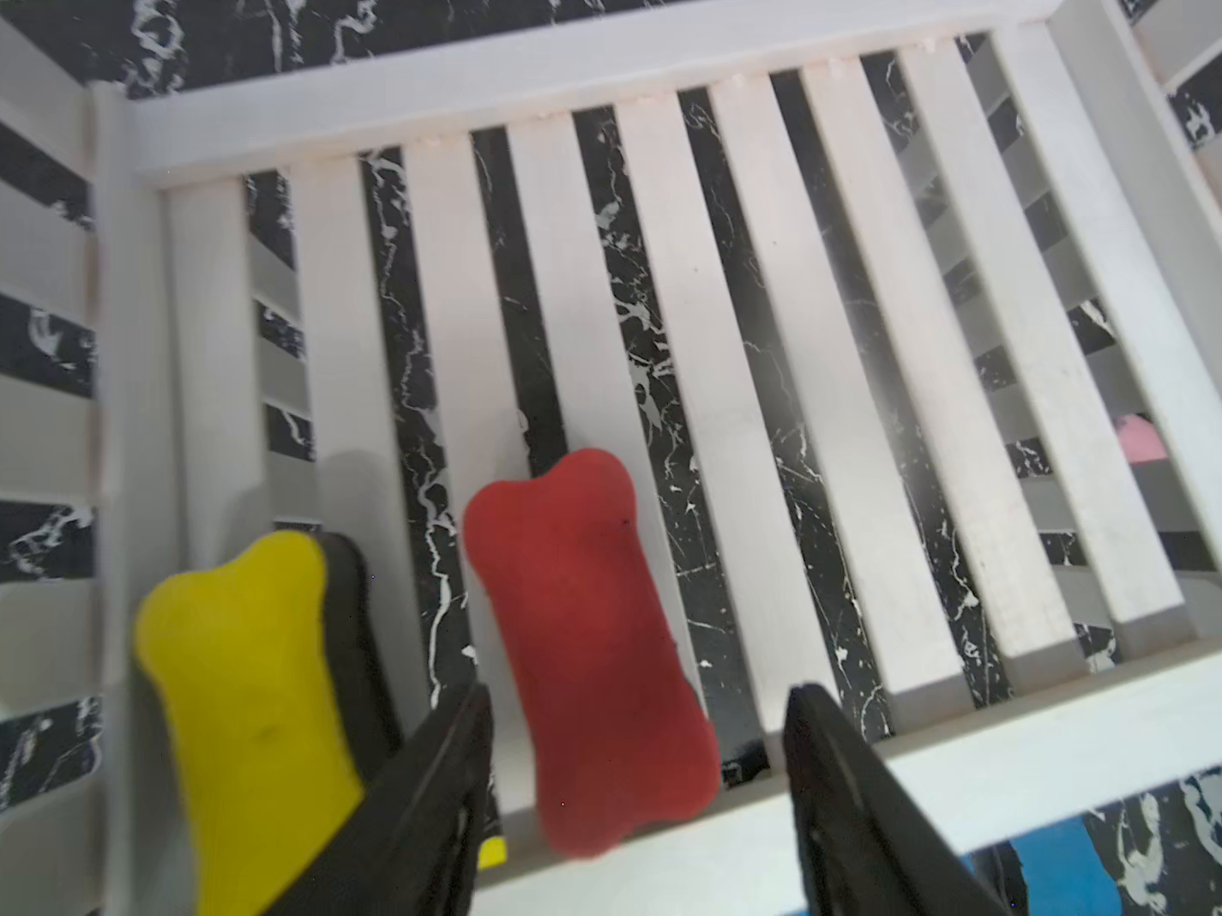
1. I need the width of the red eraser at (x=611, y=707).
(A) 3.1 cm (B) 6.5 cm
(A) 3.1 cm
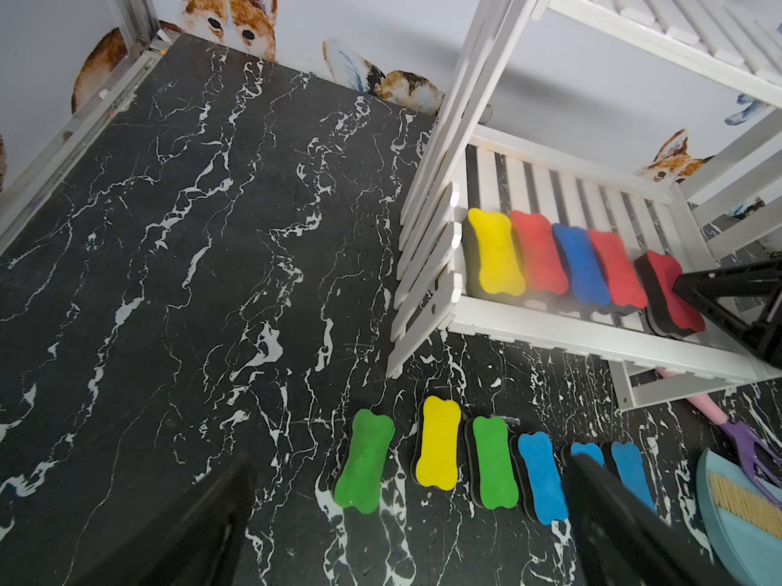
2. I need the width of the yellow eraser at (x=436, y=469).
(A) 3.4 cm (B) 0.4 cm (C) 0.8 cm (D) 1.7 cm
(A) 3.4 cm
